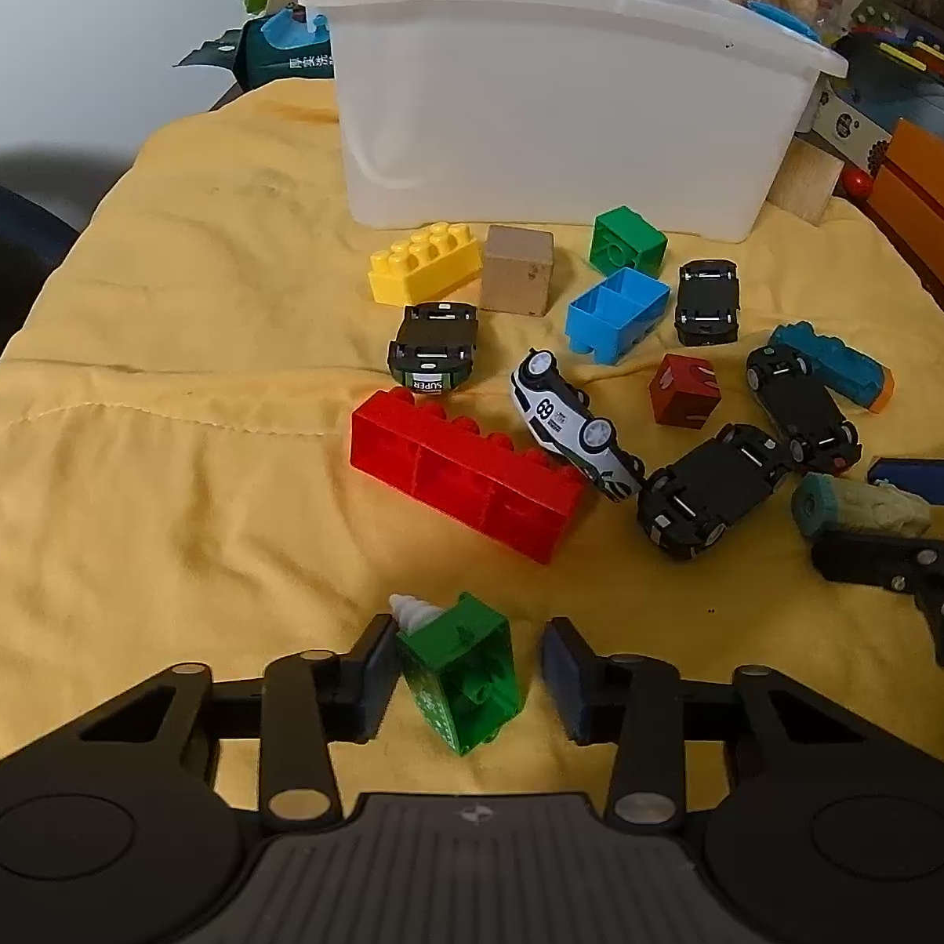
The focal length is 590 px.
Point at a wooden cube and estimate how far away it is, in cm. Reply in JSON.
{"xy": [519, 269], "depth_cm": 23.3}
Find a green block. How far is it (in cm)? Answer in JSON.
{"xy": [468, 669], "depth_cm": 13.2}
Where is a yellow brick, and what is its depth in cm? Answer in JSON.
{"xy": [425, 261], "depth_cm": 23.4}
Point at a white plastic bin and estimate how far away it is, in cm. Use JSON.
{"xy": [550, 92], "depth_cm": 22.2}
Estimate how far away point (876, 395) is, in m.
0.22
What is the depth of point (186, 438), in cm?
19.8
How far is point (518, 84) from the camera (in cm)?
21.7
